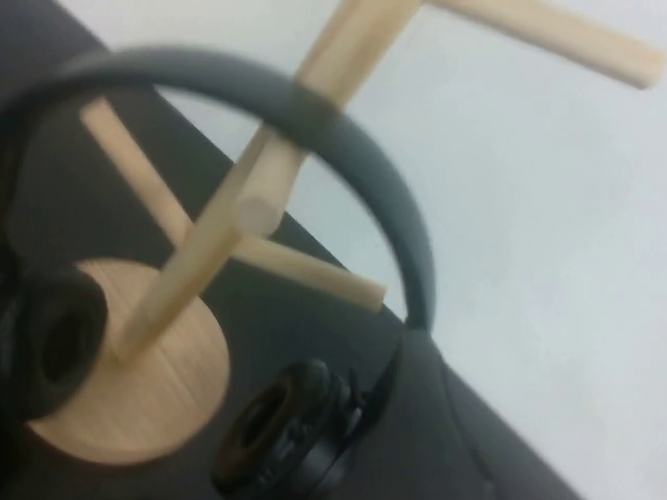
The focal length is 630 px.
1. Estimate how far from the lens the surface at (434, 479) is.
6.4 cm
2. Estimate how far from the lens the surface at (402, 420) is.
8.0 cm
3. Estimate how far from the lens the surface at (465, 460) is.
6.8 cm
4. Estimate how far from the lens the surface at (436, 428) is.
7.7 cm
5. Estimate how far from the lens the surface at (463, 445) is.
7.2 cm
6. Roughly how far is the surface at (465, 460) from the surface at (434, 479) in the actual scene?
0.6 cm
